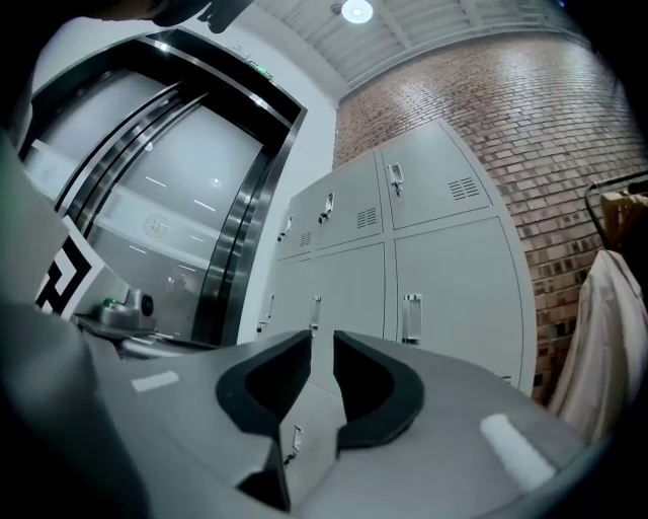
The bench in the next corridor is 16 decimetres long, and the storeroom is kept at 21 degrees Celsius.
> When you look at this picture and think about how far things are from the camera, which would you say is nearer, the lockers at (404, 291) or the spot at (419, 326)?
the spot at (419, 326)
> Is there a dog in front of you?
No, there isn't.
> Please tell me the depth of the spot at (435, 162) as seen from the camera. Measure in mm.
roughly 359 mm
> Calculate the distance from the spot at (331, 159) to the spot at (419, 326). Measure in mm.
roughly 1790 mm
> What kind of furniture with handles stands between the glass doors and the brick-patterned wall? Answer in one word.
Lockers
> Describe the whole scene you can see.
My gripper, with its two black-tipped jaws, points toward a set of light grey metal compartments with handles. On the left is a dark-framed glass door, and on the right is a brick-patterned wall with pale fabric hanging near it. A round light shines from the white ceiling above.
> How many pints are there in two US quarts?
There are four pints in two US quarts.
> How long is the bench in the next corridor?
The bench in the next corridor is 16 decimetres long.
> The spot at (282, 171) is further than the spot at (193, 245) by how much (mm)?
roughly 276 mm
